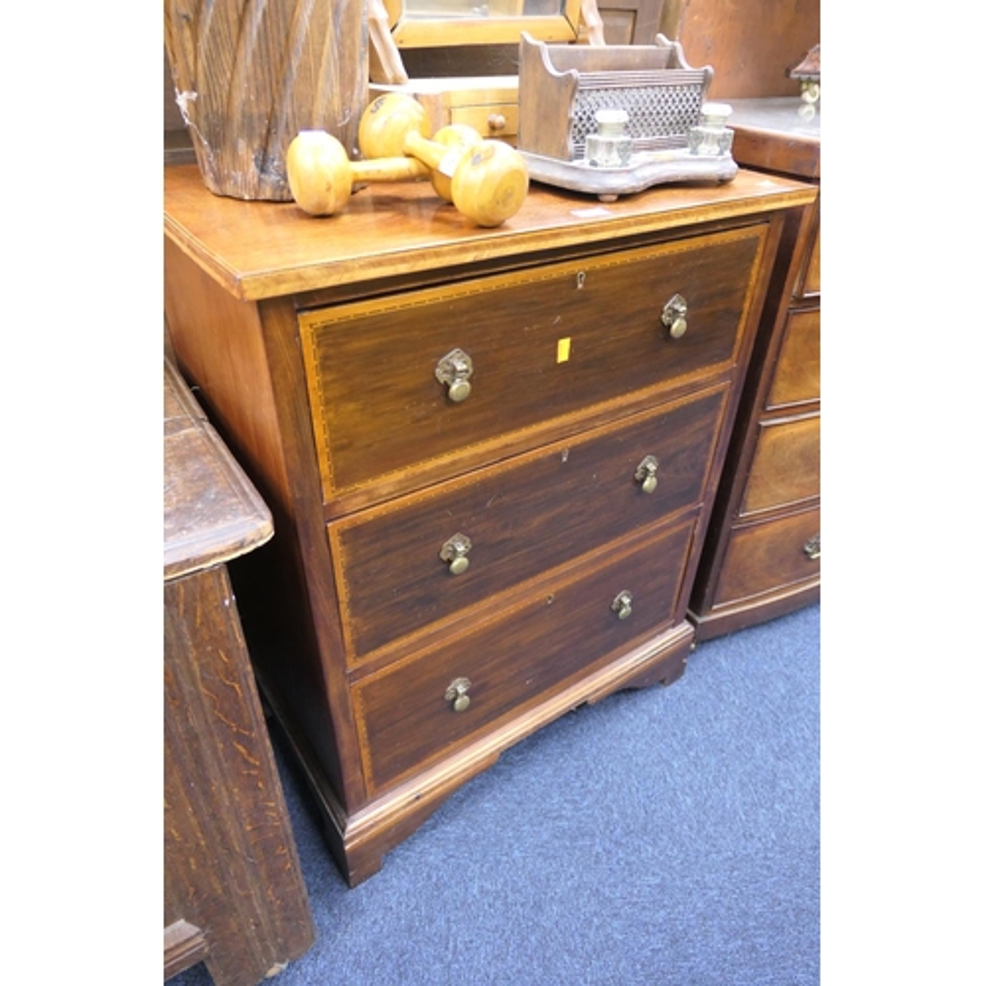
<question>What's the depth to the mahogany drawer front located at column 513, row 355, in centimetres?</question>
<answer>102.8 centimetres.</answer>
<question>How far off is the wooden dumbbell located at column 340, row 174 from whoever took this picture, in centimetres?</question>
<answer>Depth: 90.4 centimetres.</answer>
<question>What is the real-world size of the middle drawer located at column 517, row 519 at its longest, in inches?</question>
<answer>Around 20.2 inches long.</answer>
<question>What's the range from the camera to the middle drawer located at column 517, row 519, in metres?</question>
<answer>Somewhere near 1.170 metres.</answer>
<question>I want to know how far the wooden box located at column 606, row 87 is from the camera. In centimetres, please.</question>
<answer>That's 106.6 centimetres.</answer>
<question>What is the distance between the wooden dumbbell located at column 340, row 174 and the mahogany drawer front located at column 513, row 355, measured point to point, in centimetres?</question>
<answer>My estimate is 26.1 centimetres.</answer>
